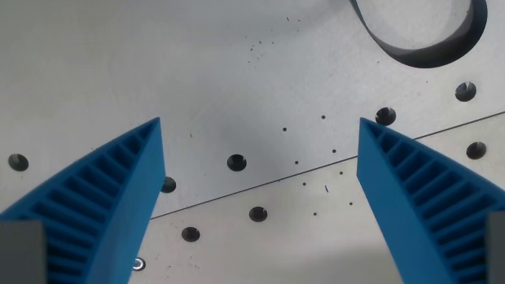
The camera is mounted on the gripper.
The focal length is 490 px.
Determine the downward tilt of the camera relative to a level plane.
Around 63 deg.

